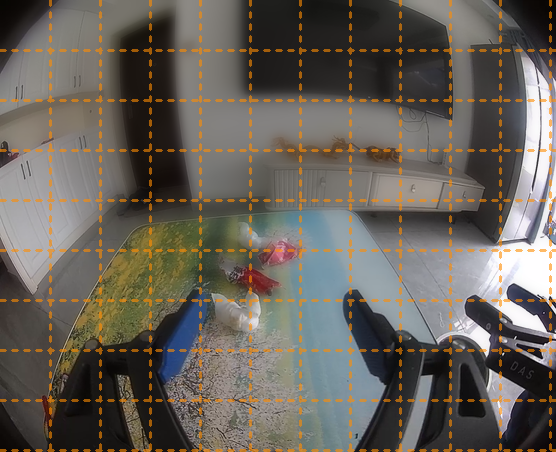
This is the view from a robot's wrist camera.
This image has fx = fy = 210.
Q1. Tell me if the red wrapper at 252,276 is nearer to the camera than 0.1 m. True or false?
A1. False

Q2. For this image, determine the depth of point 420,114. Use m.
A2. About 1.127 m

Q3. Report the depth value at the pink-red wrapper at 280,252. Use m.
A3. About 0.351 m

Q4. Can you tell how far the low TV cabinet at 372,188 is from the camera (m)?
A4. About 1.185 m

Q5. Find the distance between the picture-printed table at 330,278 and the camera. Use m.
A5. About 0.329 m

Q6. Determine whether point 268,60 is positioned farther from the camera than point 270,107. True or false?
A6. False

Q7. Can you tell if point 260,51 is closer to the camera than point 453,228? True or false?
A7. True

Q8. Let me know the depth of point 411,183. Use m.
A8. About 1.153 m

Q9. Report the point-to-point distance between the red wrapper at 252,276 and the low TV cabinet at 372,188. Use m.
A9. About 1.128 m

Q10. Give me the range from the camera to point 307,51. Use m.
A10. About 0.918 m

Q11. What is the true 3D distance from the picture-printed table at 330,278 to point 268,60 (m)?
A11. About 1.265 m

